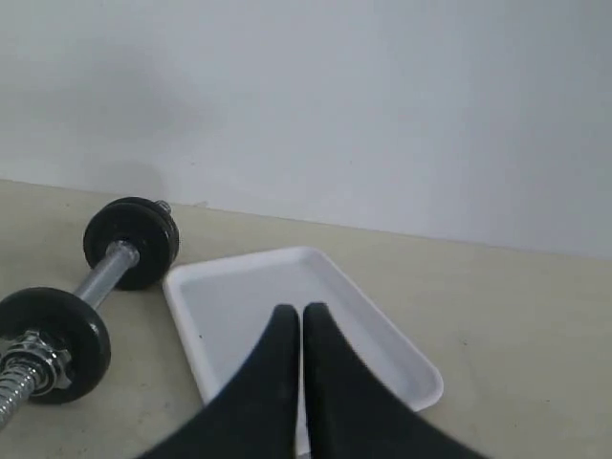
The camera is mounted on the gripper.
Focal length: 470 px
nearer item, the spot at 342,399 vs the tray located at 240,297 = spot at 342,399
the bar located at 100,277 depth value (inches) = 16.7
the spot at 251,63 z distance from camera (inches) = 23.5
depth to the spot at 553,252 (inches) = 25.7
nearest to cam (the spot at 119,255|the spot at 33,446) = spot at 33,446
the spot at 530,195 depth value (inches) = 24.5
viewer distance to the spot at 308,86 (inches) = 23.6
